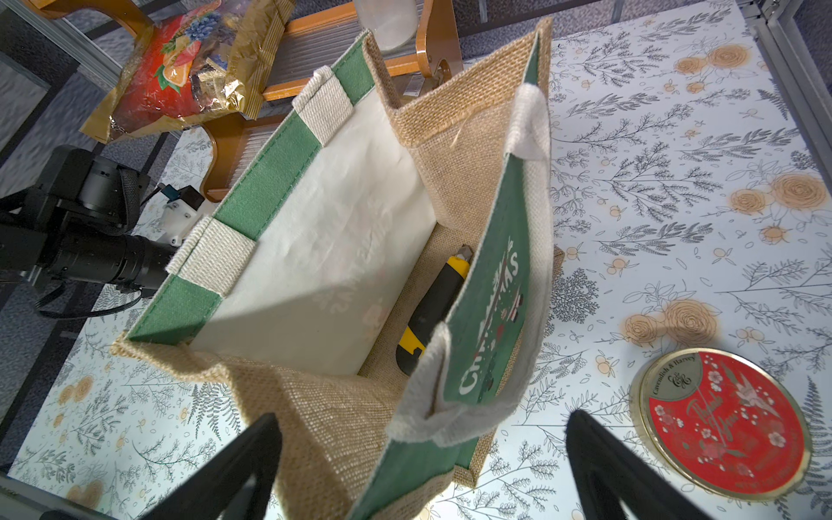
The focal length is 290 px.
Query: Tell me the end-effector-frame translation to the burlap pouch located at <356, 470>.
Result: 2.9 centimeters to the left / 5.0 centimeters down / 1.6 centimeters forward.
Query: How far forward until the jaws are level with the round red tin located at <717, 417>?
Result: 9.1 centimeters.
Query: Which way is the round red tin from the gripper, left or right?
Result: Right.
